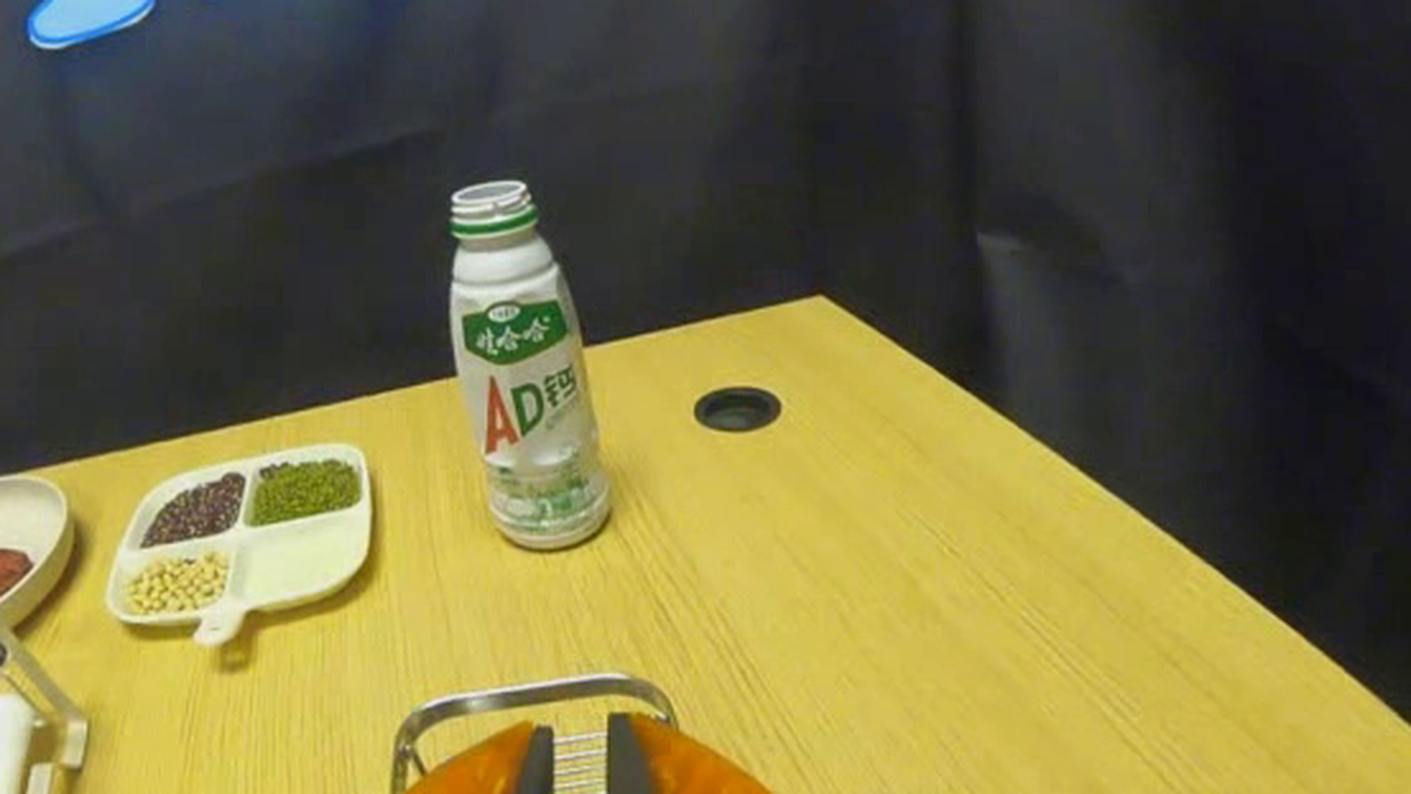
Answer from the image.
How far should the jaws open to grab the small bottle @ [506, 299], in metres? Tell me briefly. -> The true width of the small bottle @ [506, 299] is 0.052 metres.
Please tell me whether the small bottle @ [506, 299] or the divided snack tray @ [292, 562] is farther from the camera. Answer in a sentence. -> Between the small bottle @ [506, 299] and the divided snack tray @ [292, 562], the one lying at greater depth is the divided snack tray.
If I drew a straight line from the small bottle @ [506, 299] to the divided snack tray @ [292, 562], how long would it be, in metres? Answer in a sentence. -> The segment joining the small bottle @ [506, 299] and the divided snack tray @ [292, 562] has a length of 0.192 metres.
